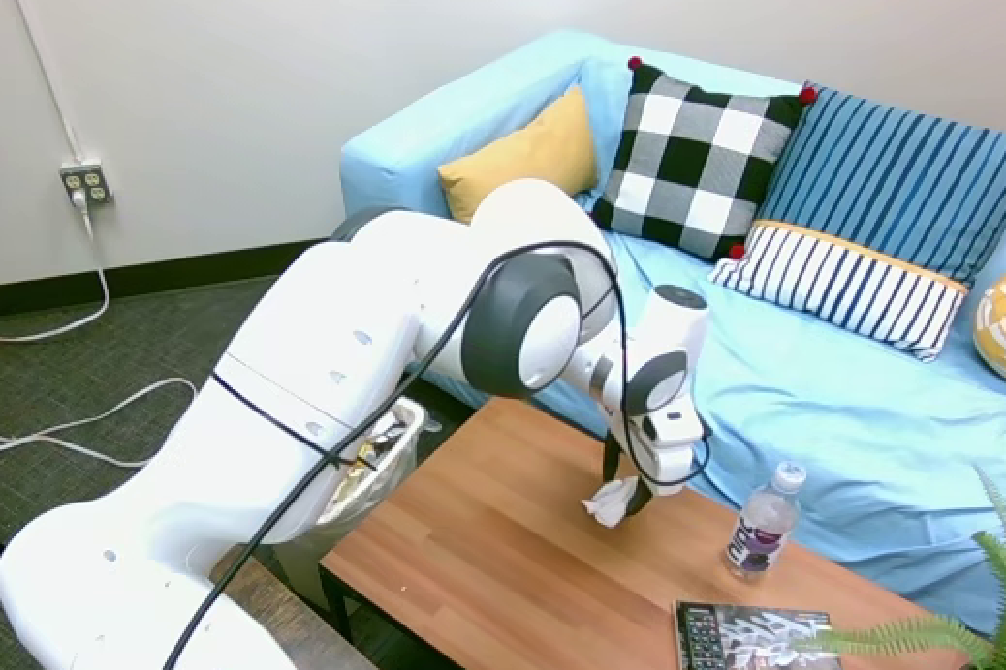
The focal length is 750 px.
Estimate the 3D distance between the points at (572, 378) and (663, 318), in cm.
12.5
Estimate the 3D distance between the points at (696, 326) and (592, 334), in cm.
27.4
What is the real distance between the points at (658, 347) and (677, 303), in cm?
6.2
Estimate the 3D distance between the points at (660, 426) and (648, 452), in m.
0.063
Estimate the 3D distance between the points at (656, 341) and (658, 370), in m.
0.037
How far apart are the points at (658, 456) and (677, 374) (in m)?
0.129
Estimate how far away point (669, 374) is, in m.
0.859
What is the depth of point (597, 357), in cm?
87.7
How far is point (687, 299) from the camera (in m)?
0.887
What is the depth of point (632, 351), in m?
0.862
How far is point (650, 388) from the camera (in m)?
0.854
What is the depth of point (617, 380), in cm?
86.2
